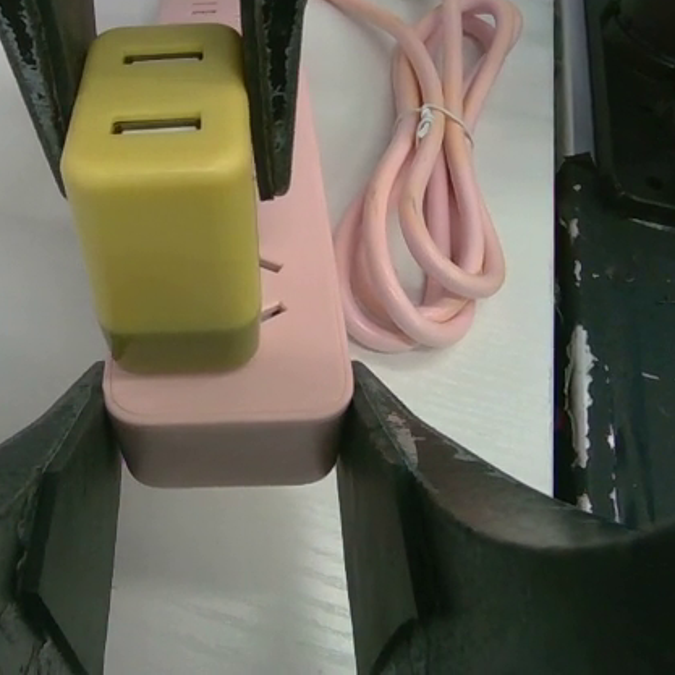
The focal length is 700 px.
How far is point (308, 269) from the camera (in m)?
0.133
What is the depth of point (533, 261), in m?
0.234
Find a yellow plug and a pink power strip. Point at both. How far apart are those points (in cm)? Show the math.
Yellow plug: pixel (157, 165), depth ≈ 9.1 cm
Pink power strip: pixel (238, 428), depth ≈ 11.8 cm
Difference across the image ≈ 4.1 cm
Depth difference = 11.8 - 9.1 = 2.7 cm
Distance = sqrt(difference across the image^2 + depth difference^2) = sqrt(4.1^2 + 2.7^2) = 4.9 cm
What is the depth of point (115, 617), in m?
0.167
